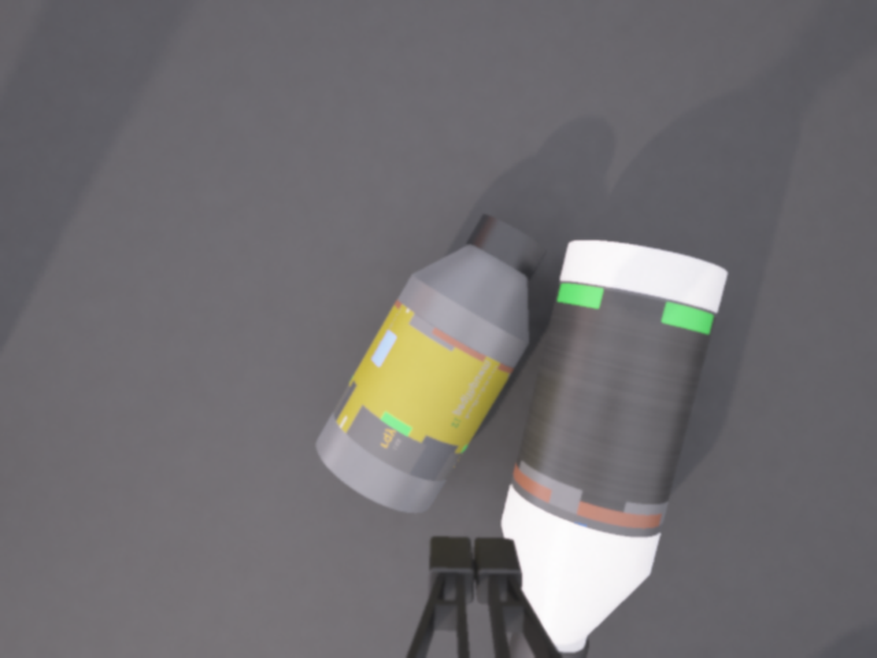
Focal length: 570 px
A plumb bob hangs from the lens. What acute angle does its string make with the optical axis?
About 9°.
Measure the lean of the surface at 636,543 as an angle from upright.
About 55°.
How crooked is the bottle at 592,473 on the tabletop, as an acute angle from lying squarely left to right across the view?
About 77°.
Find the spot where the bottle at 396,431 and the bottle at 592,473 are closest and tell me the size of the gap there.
About 6 mm.
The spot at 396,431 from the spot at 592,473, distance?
About 71 mm.
